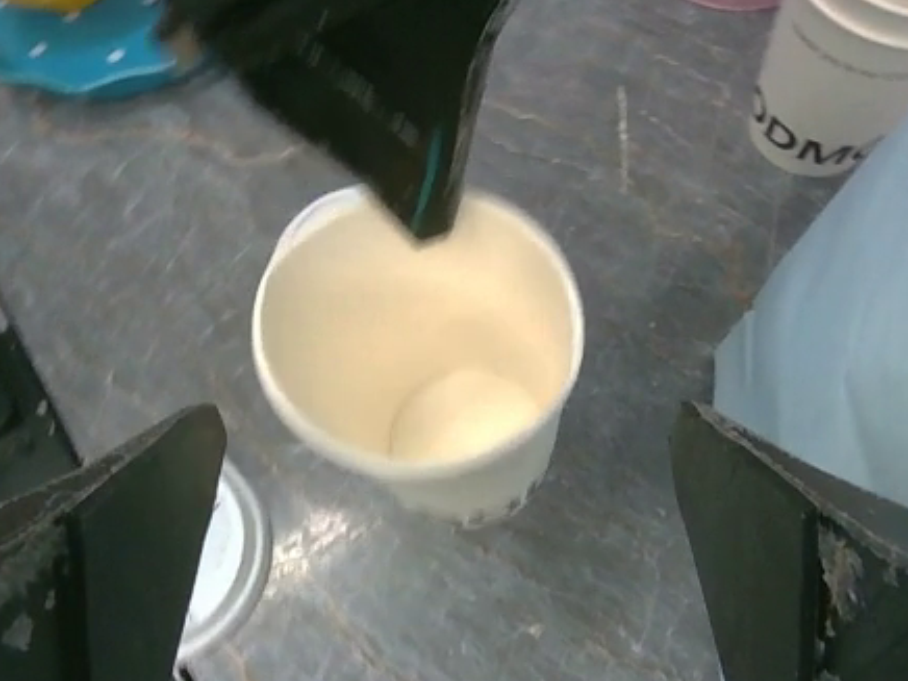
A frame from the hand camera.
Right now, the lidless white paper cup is 14.7 cm from the gripper tips.
